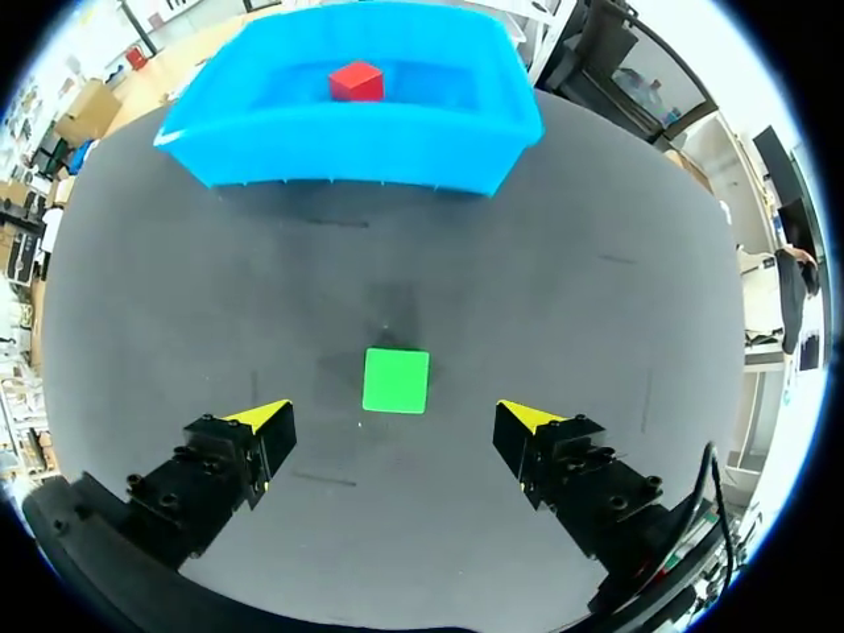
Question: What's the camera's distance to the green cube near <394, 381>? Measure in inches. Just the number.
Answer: 4.8

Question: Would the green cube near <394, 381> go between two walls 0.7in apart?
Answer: no

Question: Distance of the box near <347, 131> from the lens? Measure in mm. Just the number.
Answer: 115

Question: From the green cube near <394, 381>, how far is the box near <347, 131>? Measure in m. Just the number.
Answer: 0.122

